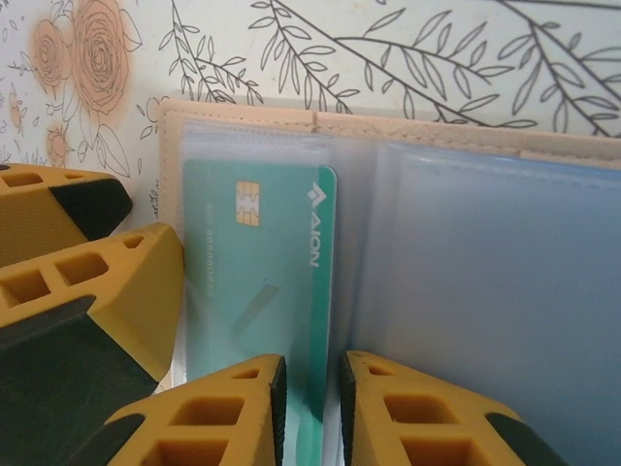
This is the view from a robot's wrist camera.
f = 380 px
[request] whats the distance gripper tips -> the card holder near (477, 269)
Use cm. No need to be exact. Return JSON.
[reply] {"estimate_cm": 5}
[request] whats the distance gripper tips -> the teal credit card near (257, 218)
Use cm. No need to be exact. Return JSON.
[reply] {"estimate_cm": 4}
